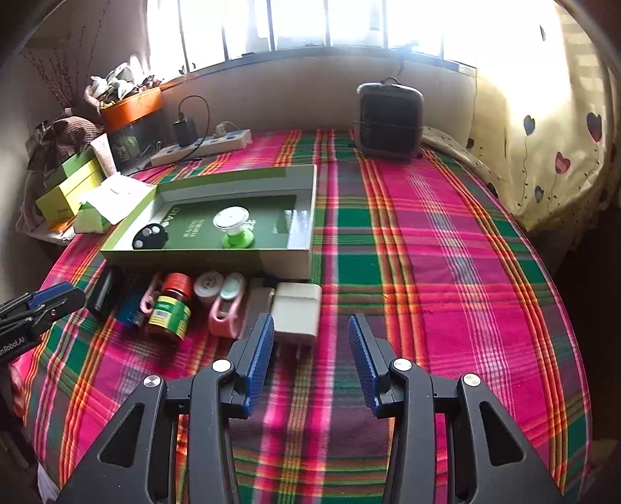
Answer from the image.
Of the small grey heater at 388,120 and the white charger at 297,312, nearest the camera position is the white charger.
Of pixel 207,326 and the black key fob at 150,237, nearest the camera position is pixel 207,326.
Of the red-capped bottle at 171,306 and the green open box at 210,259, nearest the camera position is the red-capped bottle.
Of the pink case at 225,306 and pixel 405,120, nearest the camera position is the pink case at 225,306.
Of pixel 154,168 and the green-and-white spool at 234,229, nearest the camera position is the green-and-white spool at 234,229.
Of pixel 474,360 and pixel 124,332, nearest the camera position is pixel 474,360.
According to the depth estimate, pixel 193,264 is 0.196m from the camera.
